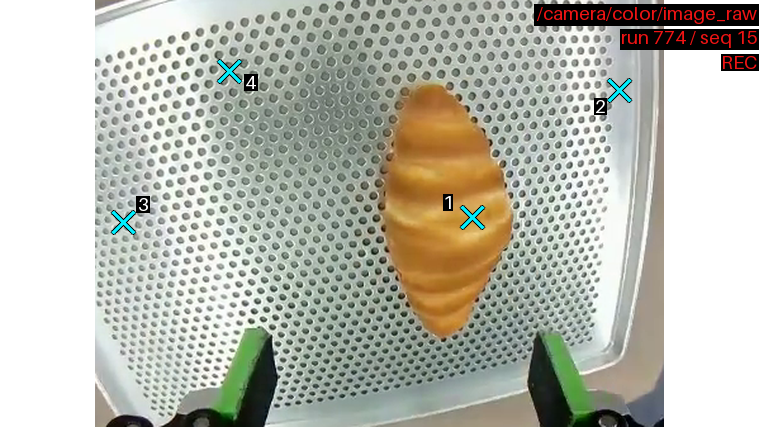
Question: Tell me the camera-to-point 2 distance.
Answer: Approximately 249 mm

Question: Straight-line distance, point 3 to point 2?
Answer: Approximately 311 mm

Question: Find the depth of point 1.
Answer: Approximately 219 mm

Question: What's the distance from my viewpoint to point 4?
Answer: Approximately 222 mm

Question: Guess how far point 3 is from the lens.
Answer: Approximately 246 mm

